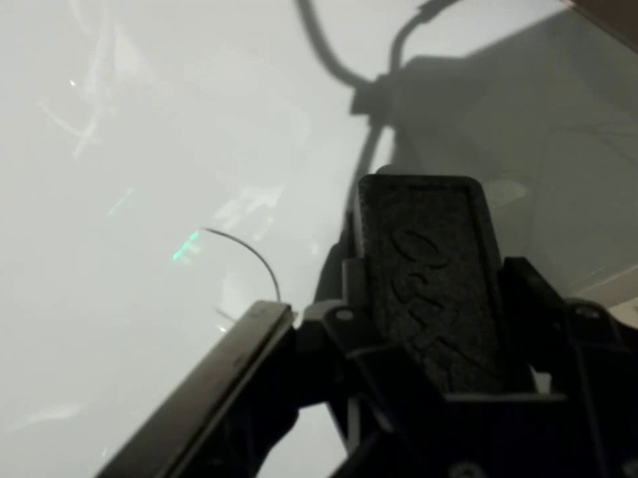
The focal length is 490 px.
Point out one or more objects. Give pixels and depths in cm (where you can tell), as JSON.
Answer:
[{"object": "black block", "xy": [425, 225], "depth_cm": 17.1}, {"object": "thin dark curved strand", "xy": [251, 249]}]

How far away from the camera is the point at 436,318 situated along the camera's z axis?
152 mm

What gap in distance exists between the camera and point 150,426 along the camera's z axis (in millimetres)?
87

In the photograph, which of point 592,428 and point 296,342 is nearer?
point 592,428

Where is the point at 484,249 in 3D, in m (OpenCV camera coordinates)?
(0.057, 0.004, 0.164)

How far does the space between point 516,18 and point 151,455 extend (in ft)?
1.426

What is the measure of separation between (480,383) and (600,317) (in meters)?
0.039

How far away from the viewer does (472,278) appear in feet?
0.523

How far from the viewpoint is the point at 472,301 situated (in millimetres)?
155

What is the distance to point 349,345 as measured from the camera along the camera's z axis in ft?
0.356

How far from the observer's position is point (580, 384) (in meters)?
0.090

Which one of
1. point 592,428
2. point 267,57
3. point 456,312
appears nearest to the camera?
point 592,428

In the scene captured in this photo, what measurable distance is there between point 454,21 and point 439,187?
27.6cm

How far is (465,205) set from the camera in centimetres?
17.8

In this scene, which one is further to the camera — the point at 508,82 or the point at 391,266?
the point at 508,82

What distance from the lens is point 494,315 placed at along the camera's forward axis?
0.497ft

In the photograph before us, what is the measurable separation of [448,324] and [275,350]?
0.216ft

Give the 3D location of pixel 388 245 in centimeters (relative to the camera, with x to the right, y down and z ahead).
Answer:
(2.4, 0.2, 16.6)
